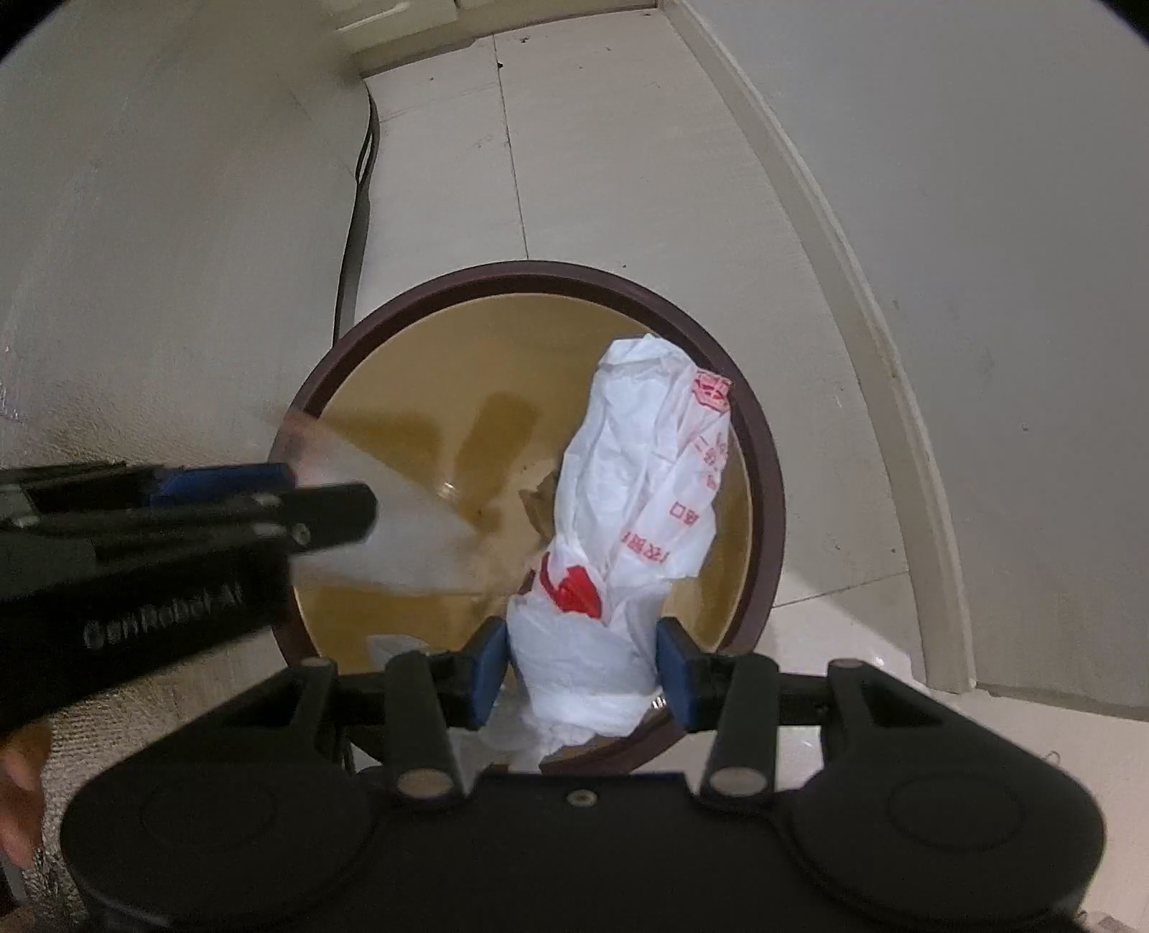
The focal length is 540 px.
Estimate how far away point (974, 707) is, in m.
0.38
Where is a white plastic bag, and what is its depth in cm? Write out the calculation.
Location: (640, 474)
Endpoints: (554, 723), (689, 359)
Size in the image = sqrt((689 - 554)**2 + (723 - 359)**2) = 388 px
True size ~ 9.7 cm
Distance = focal length * true size / size in the image = 540 * 9.7 / 388 = 13.5 cm
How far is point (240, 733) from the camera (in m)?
0.06
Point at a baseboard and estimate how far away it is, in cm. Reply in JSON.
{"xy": [915, 484], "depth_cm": 40.0}
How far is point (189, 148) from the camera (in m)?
0.27
